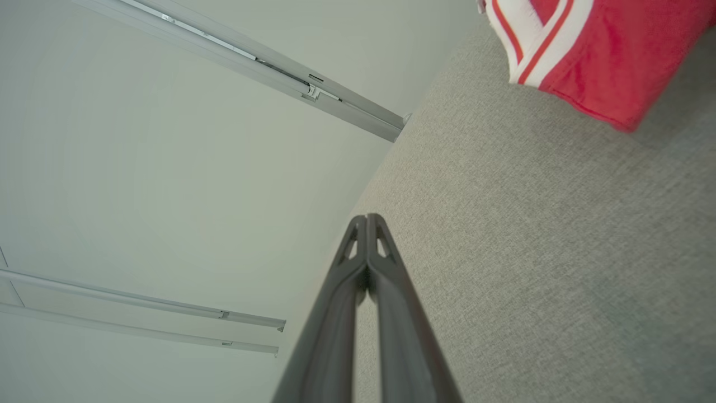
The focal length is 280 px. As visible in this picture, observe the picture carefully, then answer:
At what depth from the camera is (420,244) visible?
0.27 metres

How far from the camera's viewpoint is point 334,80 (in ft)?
2.17

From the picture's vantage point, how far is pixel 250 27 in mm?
582

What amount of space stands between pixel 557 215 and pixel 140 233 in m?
1.11

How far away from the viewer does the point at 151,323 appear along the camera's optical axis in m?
1.10

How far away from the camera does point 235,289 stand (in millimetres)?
1107

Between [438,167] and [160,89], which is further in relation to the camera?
[160,89]

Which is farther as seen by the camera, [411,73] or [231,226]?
[231,226]

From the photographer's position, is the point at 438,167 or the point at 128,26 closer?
the point at 438,167

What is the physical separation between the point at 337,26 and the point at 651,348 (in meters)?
0.67

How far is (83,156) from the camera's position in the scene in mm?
718

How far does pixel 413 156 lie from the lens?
1.139ft

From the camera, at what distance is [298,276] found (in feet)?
3.56

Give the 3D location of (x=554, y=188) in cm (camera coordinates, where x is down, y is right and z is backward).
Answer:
(-0.7, 12.3, -17.0)

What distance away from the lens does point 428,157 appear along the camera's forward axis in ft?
1.03

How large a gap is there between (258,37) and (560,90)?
2.082ft

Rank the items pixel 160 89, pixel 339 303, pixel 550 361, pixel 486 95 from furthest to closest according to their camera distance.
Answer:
pixel 160 89 → pixel 486 95 → pixel 550 361 → pixel 339 303

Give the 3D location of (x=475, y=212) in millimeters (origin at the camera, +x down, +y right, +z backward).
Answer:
(10, 95, -220)

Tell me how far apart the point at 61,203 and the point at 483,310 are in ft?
3.81

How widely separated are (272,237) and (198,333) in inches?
23.52

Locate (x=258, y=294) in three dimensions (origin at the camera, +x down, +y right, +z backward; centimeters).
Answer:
(39.2, -40.4, -113.7)

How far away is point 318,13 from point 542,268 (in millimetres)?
628

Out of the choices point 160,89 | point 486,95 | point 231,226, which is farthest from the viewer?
point 231,226
